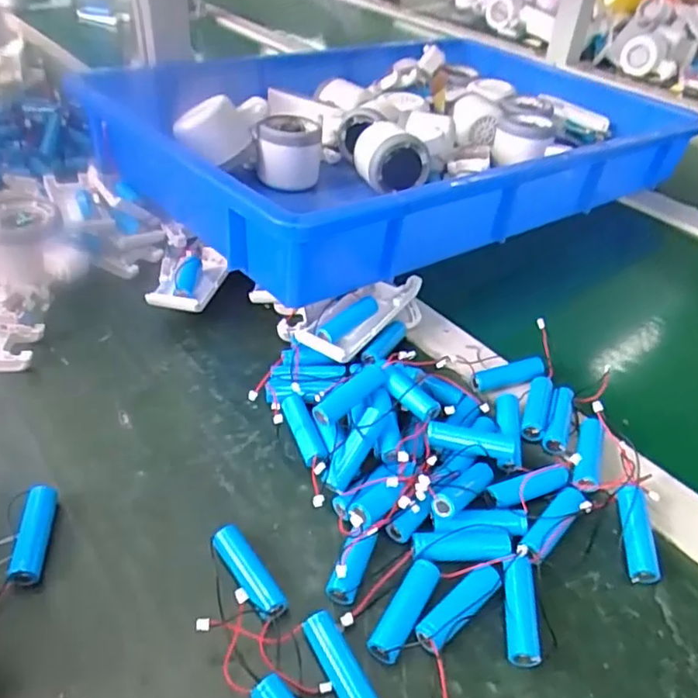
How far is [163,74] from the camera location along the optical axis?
0.64 metres

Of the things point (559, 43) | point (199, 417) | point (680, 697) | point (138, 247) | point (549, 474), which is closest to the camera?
point (680, 697)

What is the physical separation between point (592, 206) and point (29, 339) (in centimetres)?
49.2

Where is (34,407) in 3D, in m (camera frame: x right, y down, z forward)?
(-0.198, 0.037, 0.382)

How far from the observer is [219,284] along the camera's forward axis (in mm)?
458

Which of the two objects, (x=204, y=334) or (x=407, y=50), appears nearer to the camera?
(x=204, y=334)

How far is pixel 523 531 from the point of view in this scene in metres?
0.33

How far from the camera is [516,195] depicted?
1.565 feet

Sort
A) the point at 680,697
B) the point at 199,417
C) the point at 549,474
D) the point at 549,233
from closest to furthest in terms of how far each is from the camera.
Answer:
the point at 680,697
the point at 549,474
the point at 199,417
the point at 549,233

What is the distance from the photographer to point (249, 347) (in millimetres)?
431

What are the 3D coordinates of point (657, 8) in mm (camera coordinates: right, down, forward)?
(517, -570, 1036)

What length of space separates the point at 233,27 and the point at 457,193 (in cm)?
86.8

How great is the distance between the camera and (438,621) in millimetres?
289

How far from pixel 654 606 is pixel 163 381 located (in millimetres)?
312

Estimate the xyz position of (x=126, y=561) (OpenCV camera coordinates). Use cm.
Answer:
(-11.3, 10.7, 30.8)

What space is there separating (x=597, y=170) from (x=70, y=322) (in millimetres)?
447

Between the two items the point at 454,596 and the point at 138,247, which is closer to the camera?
the point at 454,596

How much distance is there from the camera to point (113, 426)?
377 millimetres

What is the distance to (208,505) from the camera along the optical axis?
33.9 cm

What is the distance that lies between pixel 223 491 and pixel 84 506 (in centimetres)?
7.5

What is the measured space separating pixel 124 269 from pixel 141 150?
0.13m

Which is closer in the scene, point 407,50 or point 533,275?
point 533,275

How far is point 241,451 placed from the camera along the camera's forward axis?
36.8 cm
